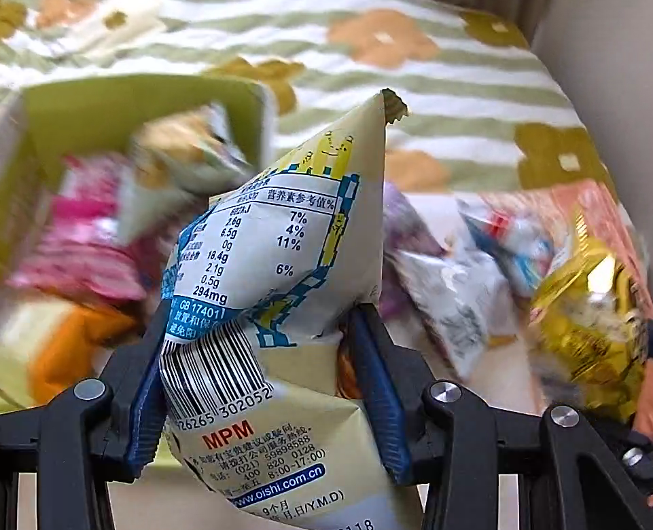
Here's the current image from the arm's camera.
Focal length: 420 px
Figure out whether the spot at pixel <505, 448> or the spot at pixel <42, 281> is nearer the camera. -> spot at pixel <505, 448>
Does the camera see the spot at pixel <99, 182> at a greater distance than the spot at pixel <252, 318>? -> yes
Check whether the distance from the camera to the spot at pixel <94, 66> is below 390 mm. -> no
